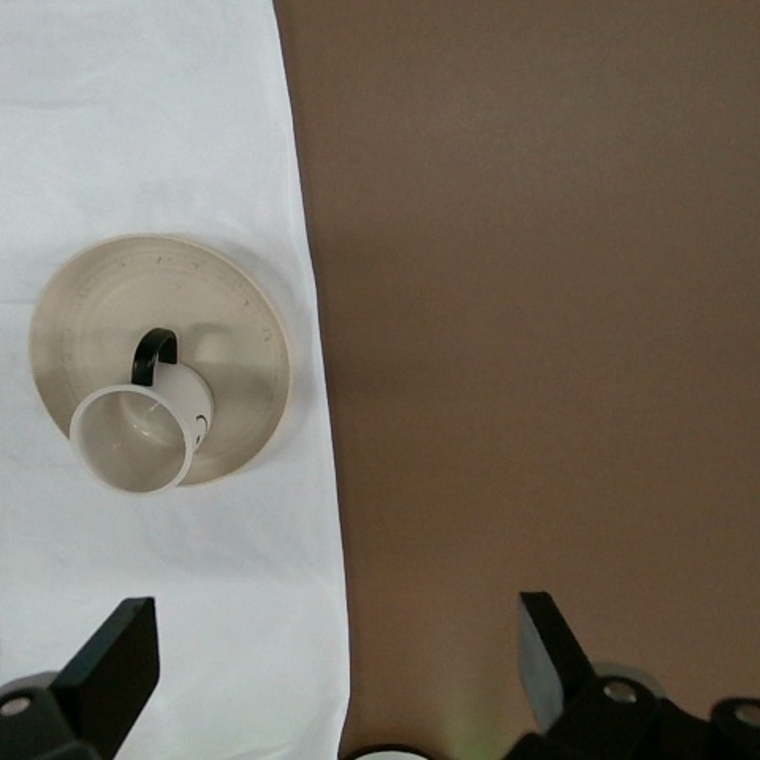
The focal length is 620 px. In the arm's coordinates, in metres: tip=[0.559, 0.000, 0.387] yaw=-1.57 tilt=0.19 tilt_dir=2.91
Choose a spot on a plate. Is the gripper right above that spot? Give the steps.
Plate: pixel (127, 285)
Spot straight below the gripper: (381, 320)
Offset right in the picture ≈ -0.218 m
Offset up in the picture ≈ 0.032 m
Picture right, in the arm's axes = (cos(yaw), sin(yaw)) = (cos(-1.57), sin(-1.57)) = (0.001, -1.000)
Picture up, in the arm's axes = (-sin(yaw), cos(yaw)) = (1.000, 0.001)
Move = offset right * picture right + offset up * picture up = -0.218 * (0.001, -1.000) + 0.032 * (1.000, 0.001) = (0.032, 0.218) m
New position = tip + move = (0.559, 0.000) + (0.032, 0.218) = (0.591, 0.218) m
Length of the move = sqrt(0.032^2 + 0.218^2) = 0.220 m
Lined up (within 0.02 m)? 0.220 >= 0.02, so no
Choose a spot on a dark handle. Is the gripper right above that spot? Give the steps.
Dark handle: pixel (159, 347)
Spot straight below the gripper: (381, 320)
Offset right in the picture ≈ -0.173 m
Offset up in the picture ≈ -0.009 m
Picture right, in the arm's axes = (cos(yaw), sin(yaw)) = (cos(-1.57), sin(-1.57)) = (0.001, -1.000)
Picture up, in the arm's axes = (-sin(yaw), cos(yaw)) = (1.000, 0.001)
Move = offset right * picture right + offset up * picture up = -0.173 * (0.001, -1.000) + (-0.009) * (1.000, 0.001) = (-0.009, 0.173) m
New position = tip + move = (0.559, 0.000) + (-0.009, 0.173) = (0.550, 0.173) m
Length of the move = sqrt((-0.009)^2 + 0.173^2) = 0.173 m
Lined up (within 0.02 m)? 0.173 >= 0.02, so no
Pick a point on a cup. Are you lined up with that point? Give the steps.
Cup: pixel (138, 431)
Spot straight below the gripper: (381, 320)
Offset right in the picture ≈ -0.221 m
Offset up in the picture ≈ -0.099 m
Picture right, in the arm's axes = (cos(yaw), sin(yaw)) = (cos(-1.57), sin(-1.57)) = (0.001, -1.000)
Picture up, in the arm's axes = (-sin(yaw), cos(yaw)) = (1.000, 0.001)
Move = offset right * picture right + offset up * picture up = -0.221 * (0.001, -1.000) + (-0.099) * (1.000, 0.001) = (-0.099, 0.221) m
New position = tip + move = (0.559, 0.000) + (-0.099, 0.221) = (0.460, 0.221) m
Length of the move = sqrt((-0.099)^2 + 0.221^2) = 0.242 m
Lined up (within 0.02 m)? 0.242 >= 0.02, so no
